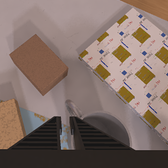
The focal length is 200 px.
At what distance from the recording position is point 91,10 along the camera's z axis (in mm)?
457

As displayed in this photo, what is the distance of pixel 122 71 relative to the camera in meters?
0.41

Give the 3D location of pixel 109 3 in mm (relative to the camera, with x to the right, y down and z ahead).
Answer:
(58, -186, 468)

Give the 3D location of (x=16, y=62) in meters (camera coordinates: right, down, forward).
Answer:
(-0.124, -0.039, 0.354)

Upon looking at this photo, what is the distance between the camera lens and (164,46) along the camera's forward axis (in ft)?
1.44

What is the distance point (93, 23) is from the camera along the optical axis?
17.71 inches

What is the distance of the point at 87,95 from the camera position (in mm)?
406

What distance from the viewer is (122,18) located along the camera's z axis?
0.44m

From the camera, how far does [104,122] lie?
0.37 metres

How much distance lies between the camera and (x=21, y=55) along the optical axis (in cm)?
35.9

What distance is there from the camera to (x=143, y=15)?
18.49 inches
